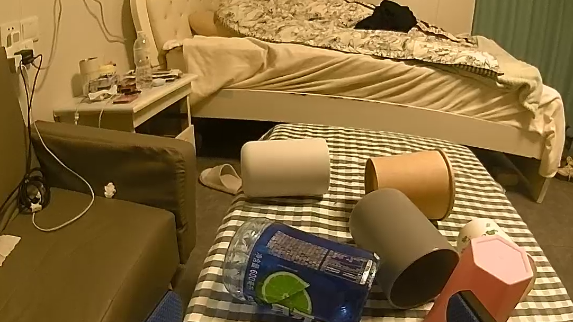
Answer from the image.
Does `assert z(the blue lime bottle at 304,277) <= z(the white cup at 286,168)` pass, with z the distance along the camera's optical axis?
yes

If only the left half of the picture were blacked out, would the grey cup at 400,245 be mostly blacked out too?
no

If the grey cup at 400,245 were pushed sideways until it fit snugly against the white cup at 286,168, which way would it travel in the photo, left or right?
left

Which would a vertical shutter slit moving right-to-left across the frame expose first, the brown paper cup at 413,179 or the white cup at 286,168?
the brown paper cup

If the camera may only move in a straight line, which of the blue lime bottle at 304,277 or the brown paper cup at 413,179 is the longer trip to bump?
the brown paper cup

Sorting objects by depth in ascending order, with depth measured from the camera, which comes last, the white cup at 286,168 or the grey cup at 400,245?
the white cup

